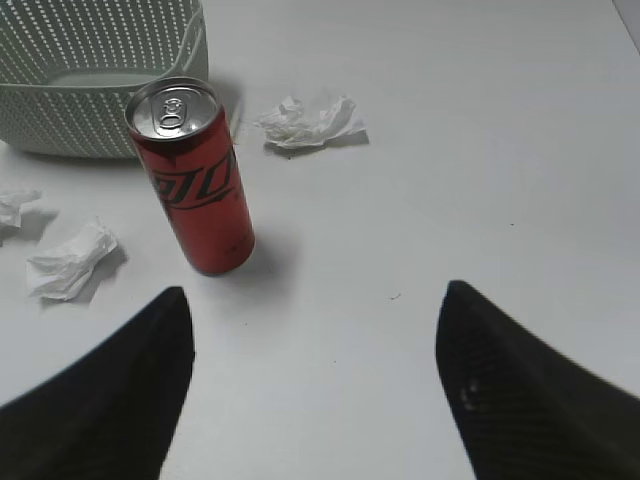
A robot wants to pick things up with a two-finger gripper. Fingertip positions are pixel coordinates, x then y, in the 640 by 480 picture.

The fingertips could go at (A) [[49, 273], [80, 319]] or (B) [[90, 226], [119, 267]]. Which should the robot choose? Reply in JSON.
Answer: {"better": "B", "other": "finger_hits_object"}

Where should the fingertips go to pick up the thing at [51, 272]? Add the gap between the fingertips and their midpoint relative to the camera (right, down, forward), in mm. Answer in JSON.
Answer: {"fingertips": [[21, 288], [127, 239]], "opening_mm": 83, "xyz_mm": [-194, 33, 390]}

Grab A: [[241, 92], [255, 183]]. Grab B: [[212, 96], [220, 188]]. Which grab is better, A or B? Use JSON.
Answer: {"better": "B", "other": "slips"}

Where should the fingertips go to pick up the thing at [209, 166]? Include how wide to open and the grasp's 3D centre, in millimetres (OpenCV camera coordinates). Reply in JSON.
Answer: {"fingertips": [[121, 162], [244, 125]], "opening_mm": 78, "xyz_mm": [-86, -49, 309]}

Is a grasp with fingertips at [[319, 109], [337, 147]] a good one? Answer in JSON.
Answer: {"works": true}

